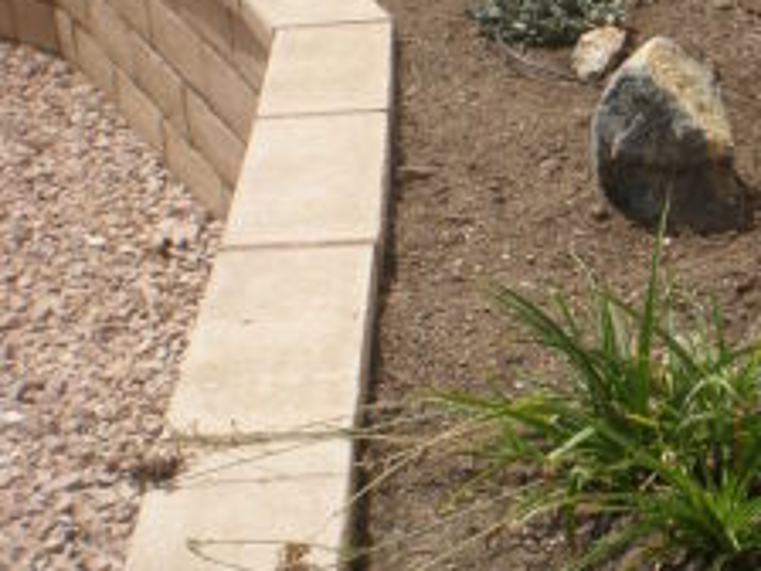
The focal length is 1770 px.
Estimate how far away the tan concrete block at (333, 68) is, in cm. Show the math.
Endpoints: (264, 72), (393, 66)
Physical size ≈ 33.6 cm
Size in pixels = √((393 - 264)² + (72 - 66)²) = 129 px
Depth = focal length × physical size / size in pixels = 1770 × 33.6 / 129 = 461.0 cm
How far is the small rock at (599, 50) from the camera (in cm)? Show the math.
Endpoints: (598, 26), (598, 81)
Physical size ≈ 14.5 cm
Size in pixels = 81 - 26 = 55 px
Depth = focal length × physical size / size in pixels = 1770 × 14.5 / 55 = 466.6 cm
